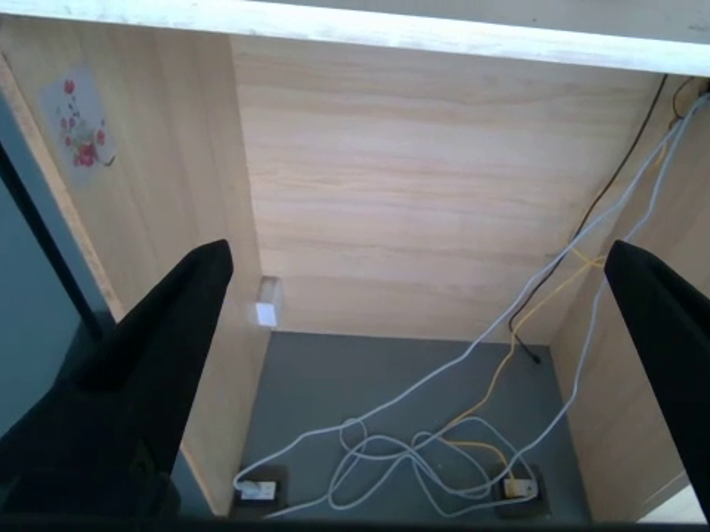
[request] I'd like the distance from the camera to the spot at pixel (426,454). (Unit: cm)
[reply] About 103.6 centimetres.
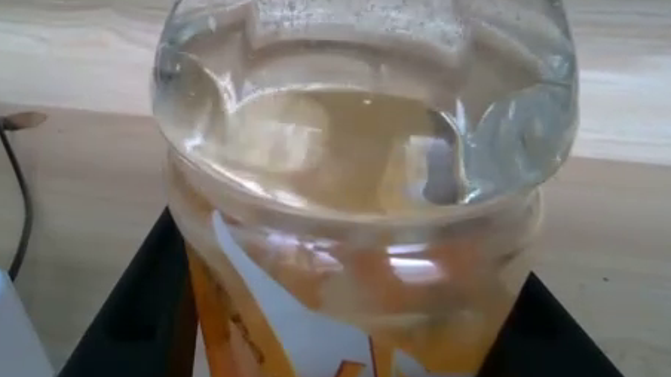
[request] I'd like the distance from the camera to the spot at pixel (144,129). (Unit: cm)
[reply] About 46.2 centimetres.
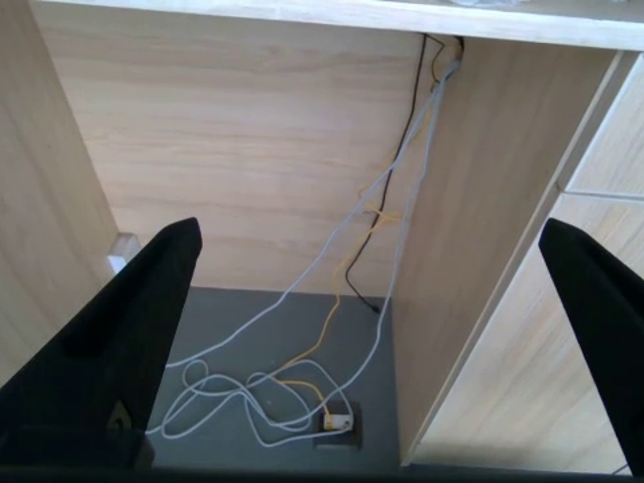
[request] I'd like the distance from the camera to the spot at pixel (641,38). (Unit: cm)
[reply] About 30.0 centimetres.
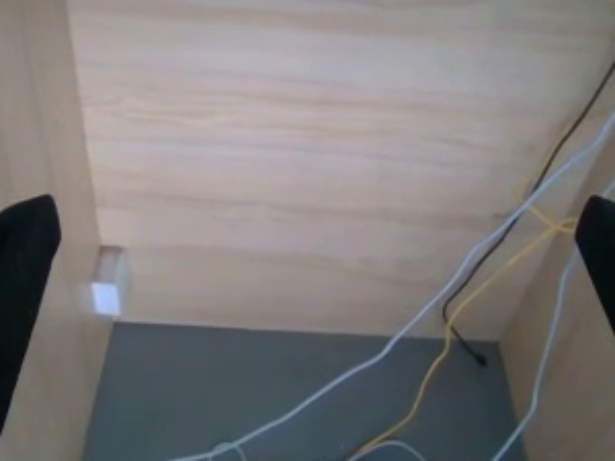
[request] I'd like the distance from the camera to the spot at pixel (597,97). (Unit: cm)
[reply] About 89.8 centimetres.
